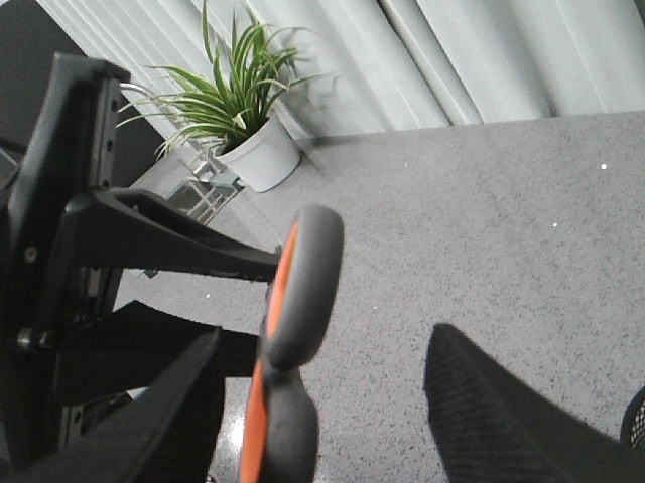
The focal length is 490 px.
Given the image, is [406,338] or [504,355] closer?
[504,355]

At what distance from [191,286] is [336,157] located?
41.2cm

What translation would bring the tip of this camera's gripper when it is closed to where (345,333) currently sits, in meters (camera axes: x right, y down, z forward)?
(0.023, 0.095, 0.494)

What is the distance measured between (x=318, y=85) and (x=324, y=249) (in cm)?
99.1

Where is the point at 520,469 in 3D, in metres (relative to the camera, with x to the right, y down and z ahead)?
(0.026, 0.032, 0.066)

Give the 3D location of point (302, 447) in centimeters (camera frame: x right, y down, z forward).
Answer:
(-0.5, 4.5, 10.3)

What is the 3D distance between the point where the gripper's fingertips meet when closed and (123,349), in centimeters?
10.4

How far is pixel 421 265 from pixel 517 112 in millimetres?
305

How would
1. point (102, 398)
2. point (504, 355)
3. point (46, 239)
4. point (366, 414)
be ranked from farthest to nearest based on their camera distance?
point (366, 414), point (504, 355), point (102, 398), point (46, 239)

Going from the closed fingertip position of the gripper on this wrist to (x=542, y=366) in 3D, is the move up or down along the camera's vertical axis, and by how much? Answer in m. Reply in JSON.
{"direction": "down", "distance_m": 0.083}

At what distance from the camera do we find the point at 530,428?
71 mm

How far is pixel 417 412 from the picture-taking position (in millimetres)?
463

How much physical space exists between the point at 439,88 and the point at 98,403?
75.6 centimetres

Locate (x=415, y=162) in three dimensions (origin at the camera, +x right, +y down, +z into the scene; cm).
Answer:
(15.1, -11.6, 83.5)

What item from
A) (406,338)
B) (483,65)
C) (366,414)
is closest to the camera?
(366,414)

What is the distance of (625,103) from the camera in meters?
0.614

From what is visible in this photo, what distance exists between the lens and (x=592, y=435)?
0.069 m

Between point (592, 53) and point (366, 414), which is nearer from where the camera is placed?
point (366, 414)

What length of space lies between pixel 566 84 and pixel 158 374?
67.7 cm

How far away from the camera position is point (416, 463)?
42.7 cm

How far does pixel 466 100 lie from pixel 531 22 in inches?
6.80

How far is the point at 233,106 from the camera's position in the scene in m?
1.088

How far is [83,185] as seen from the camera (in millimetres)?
180

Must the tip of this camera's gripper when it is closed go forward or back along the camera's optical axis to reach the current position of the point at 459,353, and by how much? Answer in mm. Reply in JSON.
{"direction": "back", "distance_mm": 22}

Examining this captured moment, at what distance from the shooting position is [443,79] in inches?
31.22

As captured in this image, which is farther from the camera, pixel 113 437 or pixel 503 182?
pixel 503 182

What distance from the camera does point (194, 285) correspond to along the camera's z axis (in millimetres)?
1035
